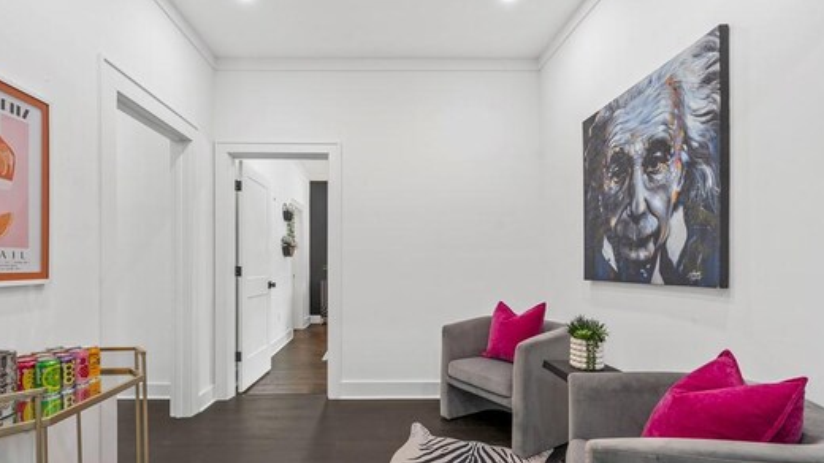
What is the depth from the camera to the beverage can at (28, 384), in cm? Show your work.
Edges: (27, 354), (25, 421)
Actual size across the view ≈ 21.3 cm
Size in the image = √((27 − 25)² + (421 − 354)²) = 67 px
Focal length ≈ 430 px
Depth = focal length × actual size / size in the image = 430 × 21.3 / 67 = 136.7 cm
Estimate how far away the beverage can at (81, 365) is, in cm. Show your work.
Edges: (79, 347), (84, 383)
Actual size across the view ≈ 12.9 cm
Size in the image = √((84 − 79)² + (383 − 347)²) = 36 px
Depth = focal length × actual size / size in the image = 430 × 12.9 / 36 = 154.1 cm
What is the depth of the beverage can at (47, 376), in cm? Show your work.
Edges: (48, 354), (49, 393)
Actual size across the view ≈ 12.8 cm
Size in the image = √((49 − 48)² + (393 − 354)²) = 39 px
Depth = focal length × actual size / size in the image = 430 × 12.8 / 39 = 141.1 cm
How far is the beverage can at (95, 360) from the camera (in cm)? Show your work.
Edges: (94, 346), (95, 377)
Actual size across the view ≈ 11.4 cm
Size in the image = √((95 − 94)² + (377 − 346)²) = 31 px
Depth = focal length × actual size / size in the image = 430 × 11.4 / 31 = 158.1 cm
